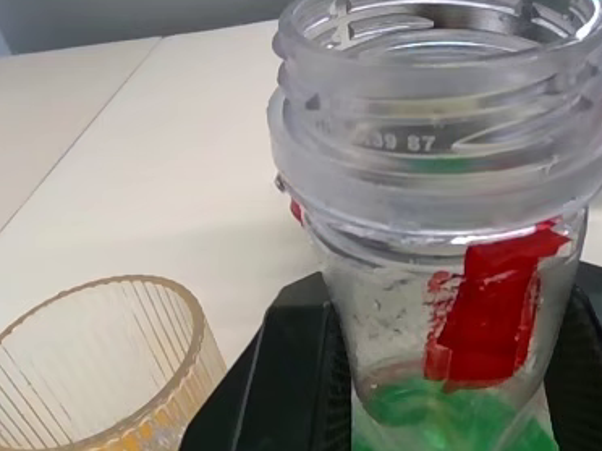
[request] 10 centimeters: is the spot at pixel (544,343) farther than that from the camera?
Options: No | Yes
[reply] No
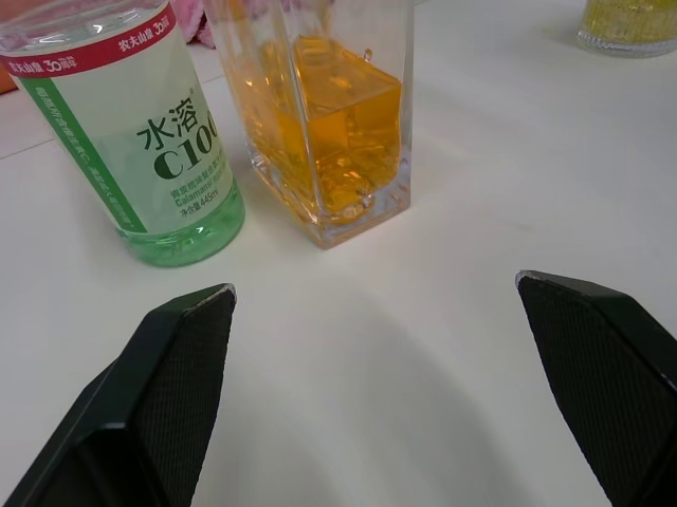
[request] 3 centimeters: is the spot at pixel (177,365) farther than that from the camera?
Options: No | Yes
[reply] Yes
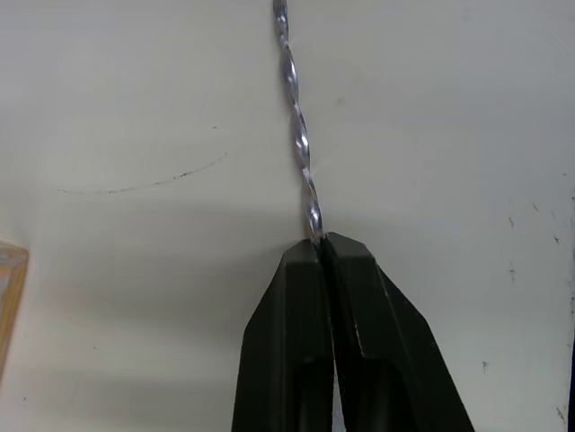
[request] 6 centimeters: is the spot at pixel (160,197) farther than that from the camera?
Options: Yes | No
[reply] Yes
